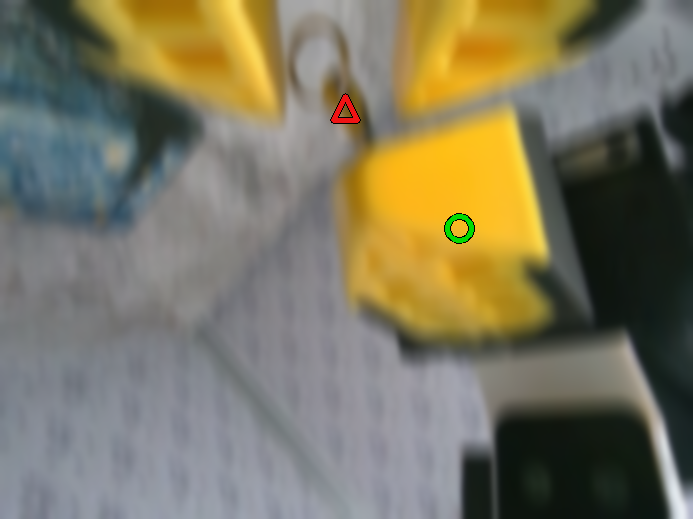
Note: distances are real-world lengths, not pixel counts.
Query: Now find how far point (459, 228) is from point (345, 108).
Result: Around 1.3 inches
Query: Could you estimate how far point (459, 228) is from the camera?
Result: Around 3.1 inches
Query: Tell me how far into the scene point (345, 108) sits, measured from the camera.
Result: Around 3.4 inches
